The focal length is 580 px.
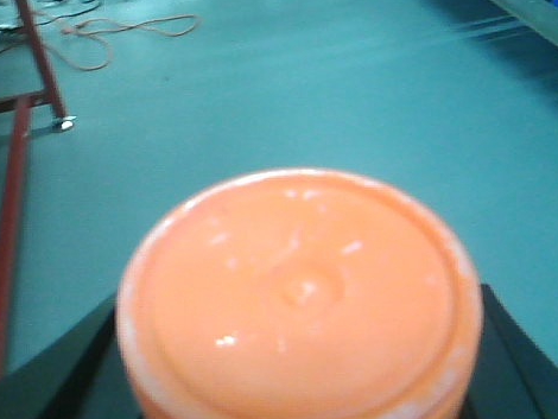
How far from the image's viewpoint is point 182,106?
6.603ft

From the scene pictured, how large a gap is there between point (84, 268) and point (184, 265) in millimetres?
1513

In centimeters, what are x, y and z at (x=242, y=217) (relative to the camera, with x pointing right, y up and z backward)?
(-0.6, -0.1, -10.4)

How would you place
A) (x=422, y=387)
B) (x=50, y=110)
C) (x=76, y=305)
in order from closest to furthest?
1. (x=422, y=387)
2. (x=76, y=305)
3. (x=50, y=110)

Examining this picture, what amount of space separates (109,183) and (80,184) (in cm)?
8.7

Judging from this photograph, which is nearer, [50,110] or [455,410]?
[455,410]

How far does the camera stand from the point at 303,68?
2150 millimetres

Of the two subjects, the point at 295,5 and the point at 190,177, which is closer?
the point at 190,177

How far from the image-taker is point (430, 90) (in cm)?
201.7

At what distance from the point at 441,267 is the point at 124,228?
1587 millimetres

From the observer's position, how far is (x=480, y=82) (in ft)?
6.699

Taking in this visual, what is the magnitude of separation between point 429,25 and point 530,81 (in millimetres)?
507

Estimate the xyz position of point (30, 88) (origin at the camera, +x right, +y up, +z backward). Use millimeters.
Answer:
(-889, 435, -2107)

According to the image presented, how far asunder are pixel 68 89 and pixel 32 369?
2.194 m

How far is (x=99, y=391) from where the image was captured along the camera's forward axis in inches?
4.10

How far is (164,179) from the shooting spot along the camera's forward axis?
1749 millimetres

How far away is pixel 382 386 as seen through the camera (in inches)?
3.36

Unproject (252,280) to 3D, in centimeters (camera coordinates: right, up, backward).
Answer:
(-0.4, -1.2, -9.7)

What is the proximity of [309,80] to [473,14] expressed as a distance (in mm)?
832

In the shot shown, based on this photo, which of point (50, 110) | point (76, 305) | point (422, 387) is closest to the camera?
point (422, 387)

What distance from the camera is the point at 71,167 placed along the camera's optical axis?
1.812m

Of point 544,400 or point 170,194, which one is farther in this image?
point 170,194

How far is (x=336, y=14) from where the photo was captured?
243.1 centimetres
